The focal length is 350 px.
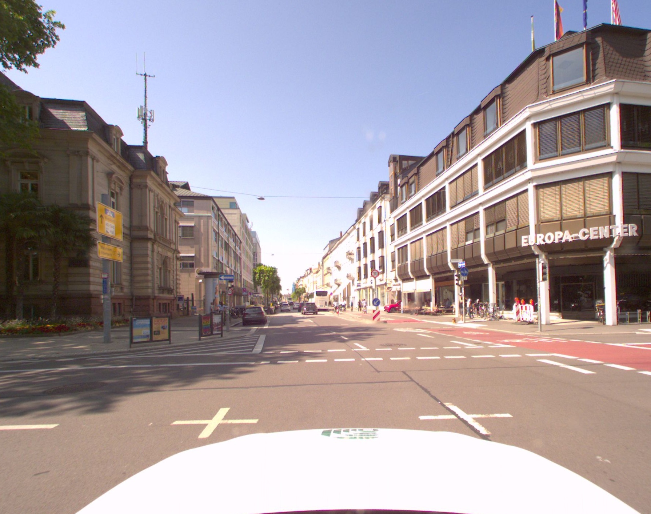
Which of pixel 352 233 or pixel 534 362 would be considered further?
pixel 352 233

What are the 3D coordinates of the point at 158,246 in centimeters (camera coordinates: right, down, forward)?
(-1409, -76, 3113)

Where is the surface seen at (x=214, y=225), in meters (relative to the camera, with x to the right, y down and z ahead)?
(-17.01, -4.66, 56.74)

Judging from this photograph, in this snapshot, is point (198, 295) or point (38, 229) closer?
point (38, 229)

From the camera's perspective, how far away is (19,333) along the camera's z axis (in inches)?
665

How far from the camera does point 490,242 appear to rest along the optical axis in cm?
2200

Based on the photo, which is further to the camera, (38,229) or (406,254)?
(406,254)

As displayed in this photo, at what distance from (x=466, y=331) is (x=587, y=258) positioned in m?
9.78

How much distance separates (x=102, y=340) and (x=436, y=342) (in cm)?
1368

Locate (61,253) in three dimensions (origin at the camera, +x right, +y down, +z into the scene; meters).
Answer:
(-15.95, -0.11, 22.59)

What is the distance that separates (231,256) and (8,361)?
65231mm

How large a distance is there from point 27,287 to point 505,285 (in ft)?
103

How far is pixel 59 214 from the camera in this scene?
69.3ft

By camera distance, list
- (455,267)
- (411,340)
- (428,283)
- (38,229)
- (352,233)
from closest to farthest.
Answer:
(411,340)
(38,229)
(455,267)
(428,283)
(352,233)

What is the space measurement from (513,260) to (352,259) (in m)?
45.1

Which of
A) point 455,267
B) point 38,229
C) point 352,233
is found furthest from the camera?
point 352,233

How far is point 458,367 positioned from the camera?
276 inches

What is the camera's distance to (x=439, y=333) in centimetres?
1474

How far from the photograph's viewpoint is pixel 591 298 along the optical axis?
19553 mm

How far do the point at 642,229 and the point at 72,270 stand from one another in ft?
102

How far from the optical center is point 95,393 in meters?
5.74

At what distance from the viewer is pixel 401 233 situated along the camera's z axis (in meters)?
39.1

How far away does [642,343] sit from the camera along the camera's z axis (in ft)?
33.3
